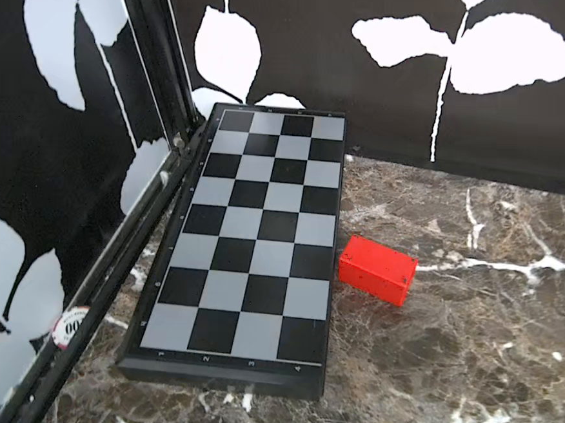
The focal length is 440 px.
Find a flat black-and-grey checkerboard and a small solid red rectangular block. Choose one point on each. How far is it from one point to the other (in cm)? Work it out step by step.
Flat black-and-grey checkerboard: at (247, 242), depth ≈ 35.6 cm
Small solid red rectangular block: at (378, 269), depth ≈ 34.3 cm
Offset in the image plane ≈ 10.7 cm
Depth offset = 35.6 − 34.3 = 1.3 cm
Straight-line distance = √(offset in the image plane² + depth offset²) = √(10.7² + 1.3²) = 10.8 cm
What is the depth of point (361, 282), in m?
0.356
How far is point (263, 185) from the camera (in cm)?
39.5
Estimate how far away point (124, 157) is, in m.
0.448
